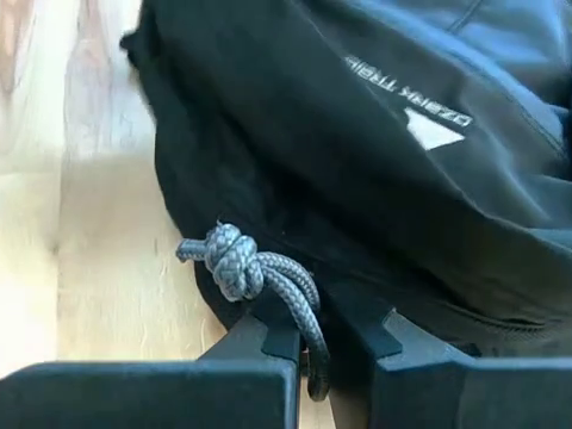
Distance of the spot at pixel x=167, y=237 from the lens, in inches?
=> 8.0 inches.
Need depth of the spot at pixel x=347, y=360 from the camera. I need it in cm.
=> 7.1 centimeters.
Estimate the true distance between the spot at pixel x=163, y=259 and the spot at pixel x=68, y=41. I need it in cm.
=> 17.4 centimeters.
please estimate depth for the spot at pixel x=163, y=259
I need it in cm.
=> 19.7 centimeters.
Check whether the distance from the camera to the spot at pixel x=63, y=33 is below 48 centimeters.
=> Yes.
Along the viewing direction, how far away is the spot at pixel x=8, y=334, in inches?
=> 6.5 inches.
